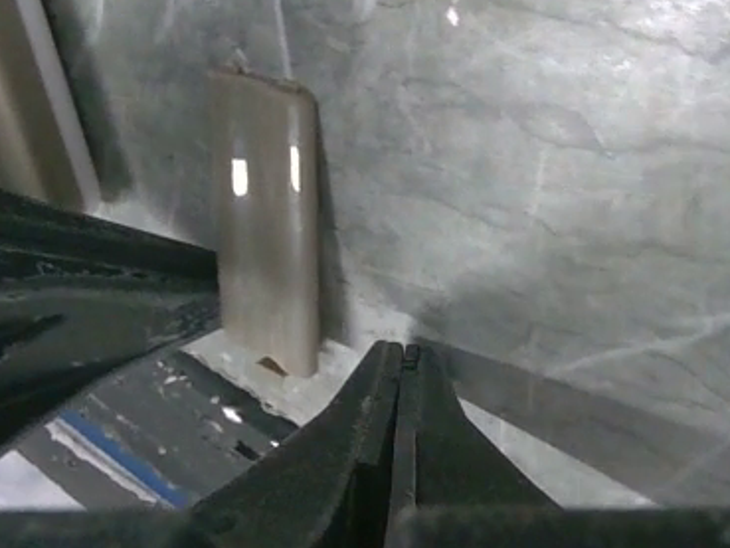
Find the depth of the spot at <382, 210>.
13.9 cm or so.
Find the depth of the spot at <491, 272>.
13.0 cm or so.
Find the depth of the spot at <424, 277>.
14.1 cm or so.
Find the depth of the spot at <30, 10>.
16.7 cm or so.
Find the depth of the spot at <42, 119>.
17.7 cm or so.
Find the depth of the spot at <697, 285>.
10.6 cm or so.
